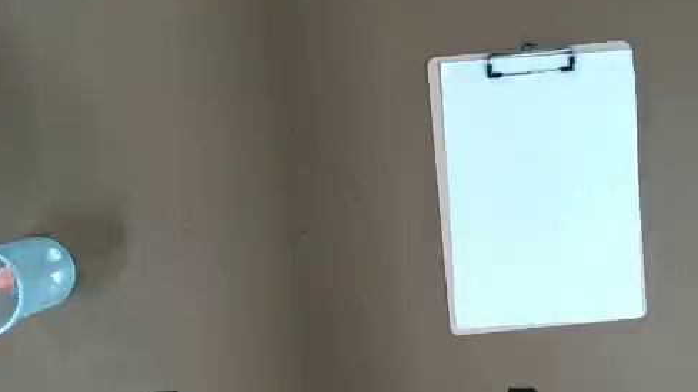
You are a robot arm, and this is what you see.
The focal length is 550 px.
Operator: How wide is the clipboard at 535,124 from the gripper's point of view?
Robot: ~22.2 centimetres
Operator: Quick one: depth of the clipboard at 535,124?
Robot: ~61.1 centimetres
